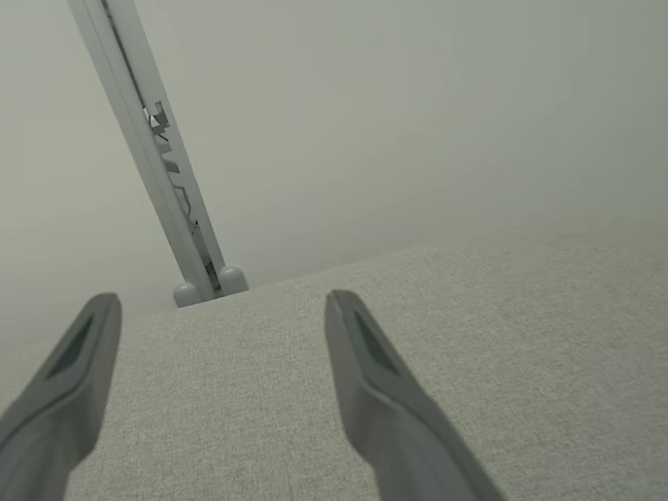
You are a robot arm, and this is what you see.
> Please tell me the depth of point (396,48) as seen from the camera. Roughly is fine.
67 centimetres
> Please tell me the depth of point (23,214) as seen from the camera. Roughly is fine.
64 centimetres
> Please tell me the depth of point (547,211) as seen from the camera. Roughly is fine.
81 centimetres
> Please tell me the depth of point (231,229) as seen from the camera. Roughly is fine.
73 centimetres
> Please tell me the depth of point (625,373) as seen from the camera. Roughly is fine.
31 centimetres
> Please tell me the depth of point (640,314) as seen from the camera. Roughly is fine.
35 centimetres
